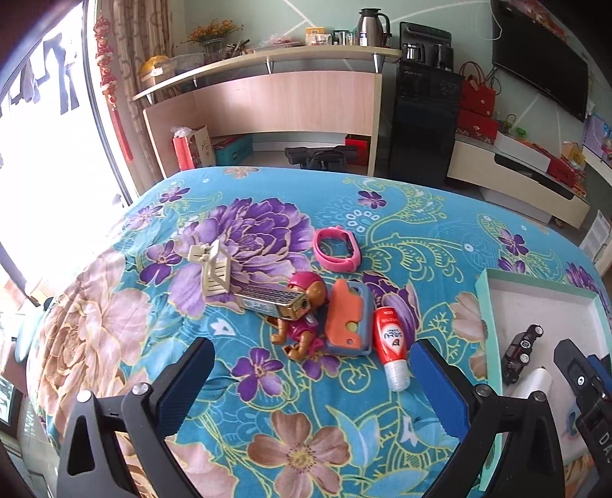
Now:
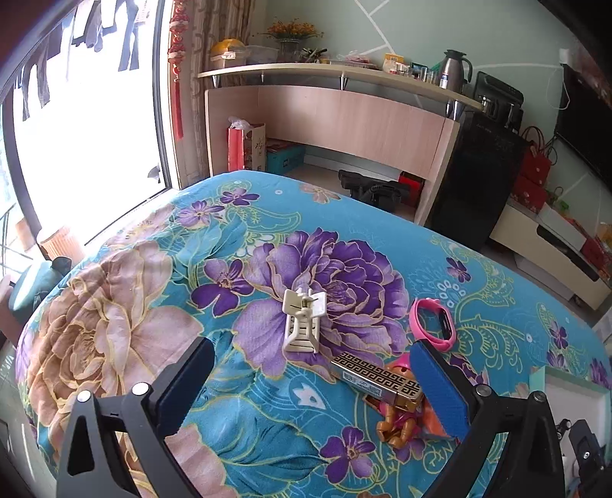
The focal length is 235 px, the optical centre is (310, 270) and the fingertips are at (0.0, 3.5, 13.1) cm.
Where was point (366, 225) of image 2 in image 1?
[279, 185]
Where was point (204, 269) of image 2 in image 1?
[146, 255]
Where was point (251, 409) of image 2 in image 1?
[180, 345]
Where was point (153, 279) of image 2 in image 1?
[113, 274]
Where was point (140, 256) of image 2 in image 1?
[103, 261]
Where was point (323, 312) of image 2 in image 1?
[221, 255]
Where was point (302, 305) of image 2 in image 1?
[203, 253]
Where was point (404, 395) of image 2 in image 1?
[280, 303]
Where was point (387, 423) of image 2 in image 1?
[279, 335]
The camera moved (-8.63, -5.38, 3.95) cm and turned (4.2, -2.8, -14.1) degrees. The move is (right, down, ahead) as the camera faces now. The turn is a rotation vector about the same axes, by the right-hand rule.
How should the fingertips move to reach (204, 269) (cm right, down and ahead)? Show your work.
In image 1: (146, 255)
Lens distortion: too large to triangulate
Depth ≈ 24.4 cm
Right of the camera ≈ -11.9 cm
Down from the camera ≈ 0.0 cm
Offset = (right, down, depth) − fingertips = (-11.9, 0.0, 24.4) − (0.0, 3.5, 13.1) = (-11.9, -3.5, 11.3) cm
Between the fingers? no
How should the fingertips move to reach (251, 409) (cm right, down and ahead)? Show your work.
In image 1: (180, 345)
Lens distortion: too large to triangulate
Depth ≈ 15.8 cm
Right of the camera ≈ -4.7 cm
Down from the camera ≈ 11.0 cm
Offset = (right, down, depth) − fingertips = (-4.7, 11.0, 15.8) − (0.0, 3.5, 13.1) = (-4.7, 7.5, 2.7) cm
Between the fingers? no
